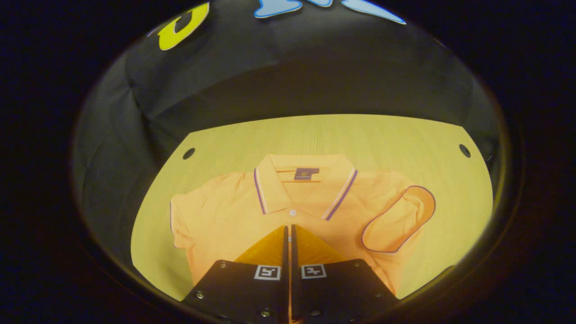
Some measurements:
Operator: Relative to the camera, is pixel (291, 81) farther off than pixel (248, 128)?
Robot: no
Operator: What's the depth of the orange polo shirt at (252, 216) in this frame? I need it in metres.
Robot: 0.211 metres
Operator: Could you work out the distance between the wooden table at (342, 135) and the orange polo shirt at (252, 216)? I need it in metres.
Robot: 0.271 metres
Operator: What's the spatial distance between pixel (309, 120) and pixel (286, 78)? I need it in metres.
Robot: 0.147 metres
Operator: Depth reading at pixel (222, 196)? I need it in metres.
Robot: 0.244 metres
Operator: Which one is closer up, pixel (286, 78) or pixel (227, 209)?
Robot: pixel (227, 209)
